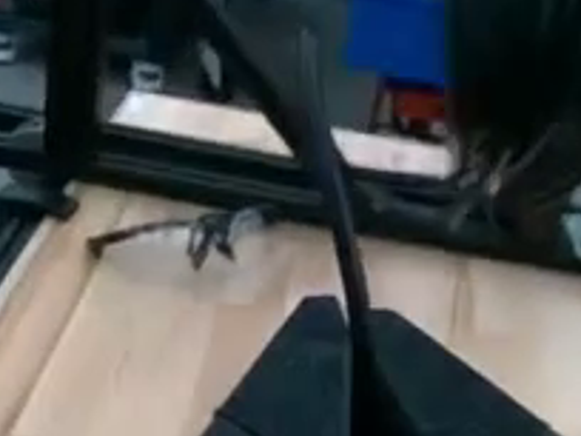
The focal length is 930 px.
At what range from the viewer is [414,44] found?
6.882 ft

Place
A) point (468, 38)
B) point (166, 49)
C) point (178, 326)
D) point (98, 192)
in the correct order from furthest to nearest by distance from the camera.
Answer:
1. point (166, 49)
2. point (98, 192)
3. point (178, 326)
4. point (468, 38)

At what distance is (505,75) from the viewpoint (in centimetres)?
13.6

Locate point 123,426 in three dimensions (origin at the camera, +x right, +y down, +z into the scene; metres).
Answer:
(-0.091, 0.113, 0.505)

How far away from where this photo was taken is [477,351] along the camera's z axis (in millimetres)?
617

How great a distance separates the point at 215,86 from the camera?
8.679ft

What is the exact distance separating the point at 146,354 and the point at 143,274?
0.08 meters

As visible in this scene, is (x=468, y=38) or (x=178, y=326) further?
(x=178, y=326)

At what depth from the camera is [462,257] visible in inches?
28.03

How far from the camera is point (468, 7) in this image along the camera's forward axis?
0.14 meters

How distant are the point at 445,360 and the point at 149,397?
1.501 ft

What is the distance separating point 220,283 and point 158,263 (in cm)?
4.7

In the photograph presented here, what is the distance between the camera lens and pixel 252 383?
8.3cm

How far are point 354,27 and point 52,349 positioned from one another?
1.69 metres

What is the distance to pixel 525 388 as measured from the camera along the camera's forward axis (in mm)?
590

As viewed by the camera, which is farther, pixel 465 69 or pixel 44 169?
pixel 44 169

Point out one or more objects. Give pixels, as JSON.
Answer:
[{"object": "thin strand", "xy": [331, 183]}]

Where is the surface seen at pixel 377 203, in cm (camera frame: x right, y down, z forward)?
(6.6, -1.1, 71.2)
